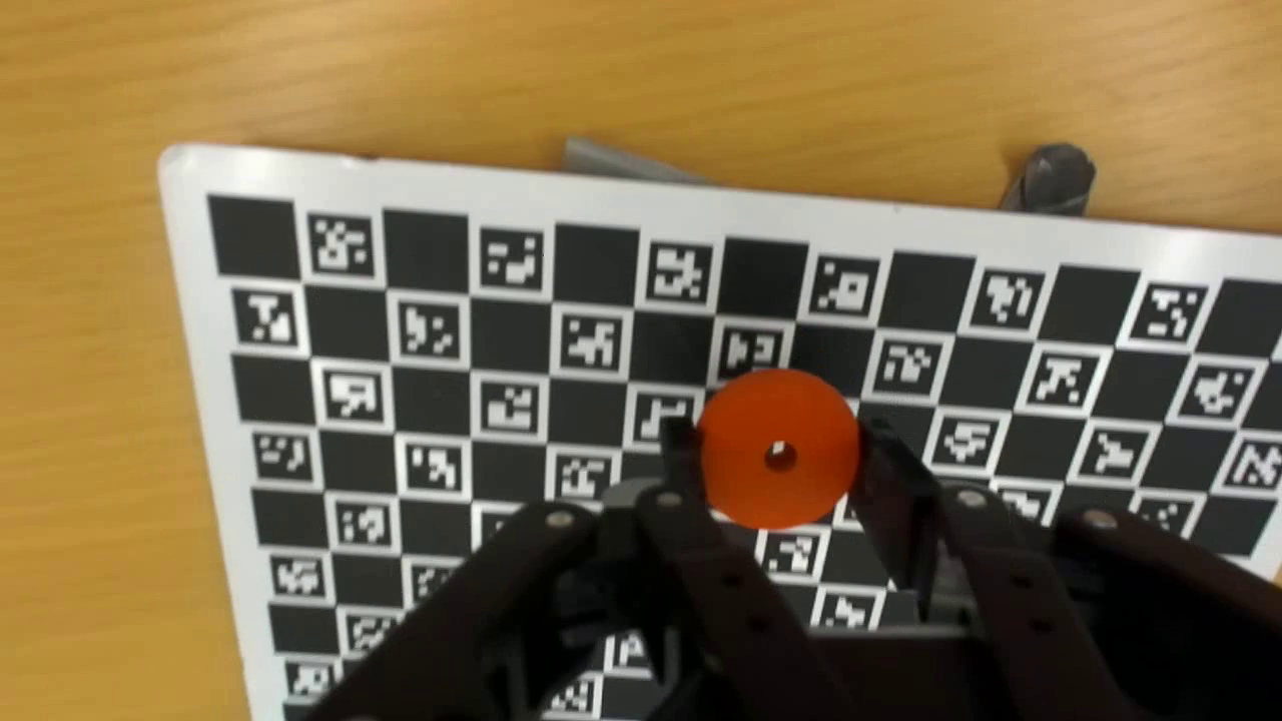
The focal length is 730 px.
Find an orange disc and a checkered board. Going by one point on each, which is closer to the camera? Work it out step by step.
Orange disc: at (776, 424), depth ≈ 15.4 cm
Checkered board: at (461, 321), depth ≈ 18.0 cm
Depths: 15.4 < 18.0
Answer: orange disc
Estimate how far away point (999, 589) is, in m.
0.095
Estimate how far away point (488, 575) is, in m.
0.104
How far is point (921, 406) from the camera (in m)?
0.189
